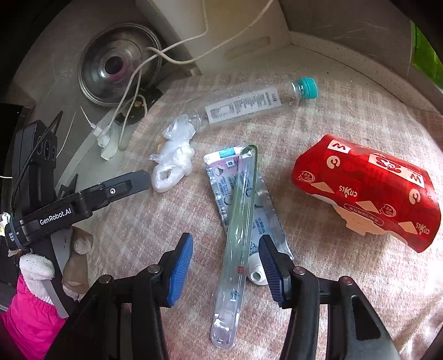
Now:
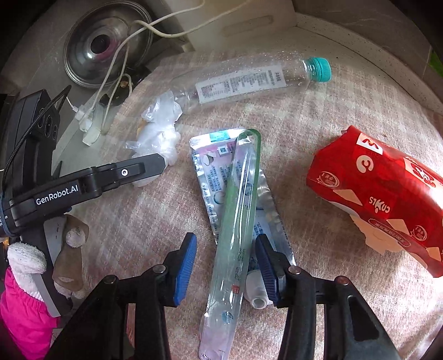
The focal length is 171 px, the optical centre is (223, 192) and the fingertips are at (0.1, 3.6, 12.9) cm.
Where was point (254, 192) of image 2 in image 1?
[253, 193]
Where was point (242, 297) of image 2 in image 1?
[246, 276]
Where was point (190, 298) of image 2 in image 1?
[204, 284]
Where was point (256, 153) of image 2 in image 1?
[254, 164]
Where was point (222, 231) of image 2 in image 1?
[230, 226]
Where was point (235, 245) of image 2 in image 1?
[239, 236]
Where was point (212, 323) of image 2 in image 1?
[222, 303]
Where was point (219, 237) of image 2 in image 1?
[228, 231]
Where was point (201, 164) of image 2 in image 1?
[214, 175]
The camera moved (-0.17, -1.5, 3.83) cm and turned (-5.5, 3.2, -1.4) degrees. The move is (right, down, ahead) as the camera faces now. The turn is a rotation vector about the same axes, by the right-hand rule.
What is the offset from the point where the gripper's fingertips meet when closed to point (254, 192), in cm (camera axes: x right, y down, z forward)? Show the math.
Match in image 1: (253, 193)
Lens distortion: small
Without the rotation = (253, 193) rotated by (5.5, -3.2, 1.4) degrees = (243, 177)
Disparity in y = 177 - 192 = -15 px
Pixels from centre = 177 - 192 = -15 px
Depth = (focal length · move down - pixels from centre · move ahead) / disparity = (171 · (-1.5) - (-15) · 3.83) / (-15) = (-256.5 - (-57.45)) / (-15) = -199.05 / (-15) = 13.3 cm
Right of the camera = (x - centre x) · depth / focal length = (254 - 223) · 13.3 / 171 = 2.4 cm
Down from the camera = (y - centre y) · depth / focal length = (192 - 192) · 13.3 / 171 = 0.0 cm
Offset = (right, down, depth) - fingertips = (2.4, 0.0, 13.3) - (0.1, 3.6, 12.9) = (2.3, -3.6, 0.4) cm
Is that point where the fingertips would close? no
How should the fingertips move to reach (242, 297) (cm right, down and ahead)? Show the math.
Match in image 1: (246, 276)
Lens distortion: too large to triangulate
Estimated depth ≈ 11.7 cm
Right of the camera ≈ 1.5 cm
Down from the camera ≈ 8.3 cm
Offset = (right, down, depth) - fingertips = (1.5, 8.3, 11.7) - (0.1, 3.6, 12.9) = (1.4, 4.7, -1.2) cm
Is that point where the fingertips would close? no
